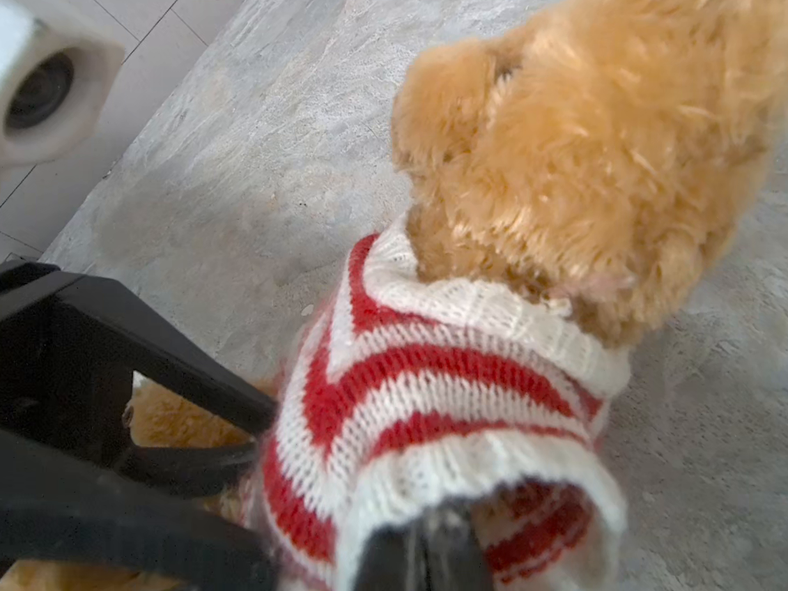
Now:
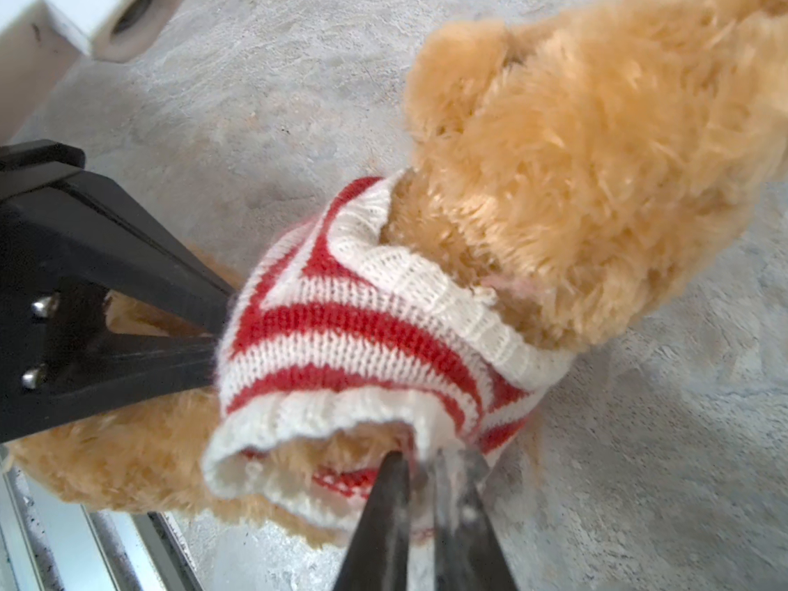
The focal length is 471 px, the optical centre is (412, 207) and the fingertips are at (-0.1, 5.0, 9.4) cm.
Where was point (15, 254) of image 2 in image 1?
[28, 373]
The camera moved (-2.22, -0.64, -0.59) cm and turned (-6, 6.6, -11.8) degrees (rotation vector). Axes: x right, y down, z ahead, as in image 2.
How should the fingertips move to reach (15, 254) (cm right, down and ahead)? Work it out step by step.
In image 1: (28, 373)
Lens distortion: small
Corrected for the turn = (28, 373) rotated by (6, -6.6, 11.8) degrees = (-85, 241)
Parallax in x = -85 - 15 = -100 px
Pixels from centre = -85 - 412 = -497 px
Depth = (focal length × move right - pixels from centre × move ahead) / parallax = (471 × (-2.22) - (-497) × (-0.59)) / (-100) = (-1045.62 - 293.23) / (-100) = -1338.85 / (-100) = 13.4 cm
Right of the camera = (x - centre x) × depth / focal length = (15 - 412) × 13.4 / 471 = -11.3 cm
Down from the camera = (y - centre y) × depth / focal length = (254 - 207) × 13.4 / 471 = 1.3 cm
From the fingertips = (right, down, depth) - fingertips = (-11.3, 1.3, 13.4) - (-0.1, 5.0, 9.4) = (-11.2, -3.7, 4.0) cm
If I closed now, would that point be between the fingertips? no
